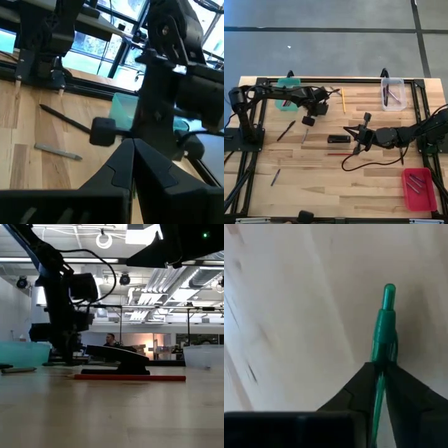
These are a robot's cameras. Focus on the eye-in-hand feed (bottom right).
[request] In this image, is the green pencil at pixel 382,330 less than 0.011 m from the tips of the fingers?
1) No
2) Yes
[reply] 1) No
